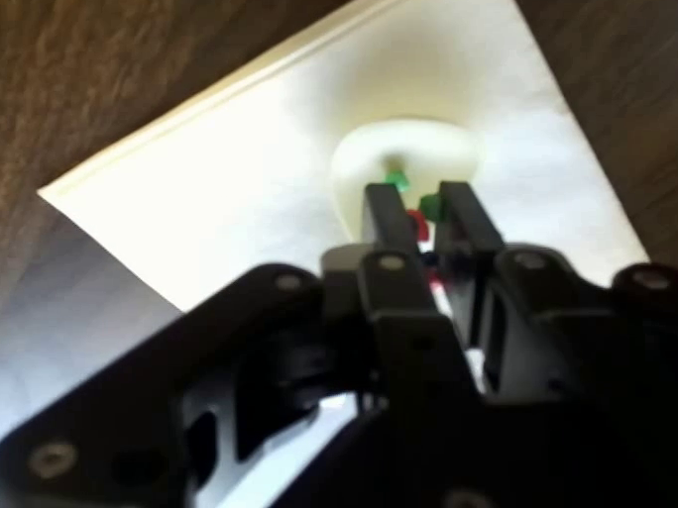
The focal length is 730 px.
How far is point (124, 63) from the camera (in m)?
0.17
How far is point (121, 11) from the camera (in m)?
0.16
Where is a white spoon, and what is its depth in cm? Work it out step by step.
Position in the image: (428, 143)
Opposite edges: (333, 196), (464, 128)
Size in the image = sqrt((464 - 333)**2 + (196 - 128)**2) = 148 px
Physical size ~ 3.8 cm
Distance from the camera = focal length * physical size / size in the image = 730 * 3.8 / 148 = 18.7 cm
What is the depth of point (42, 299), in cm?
22.3
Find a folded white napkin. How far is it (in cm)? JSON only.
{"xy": [238, 191], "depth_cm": 19.2}
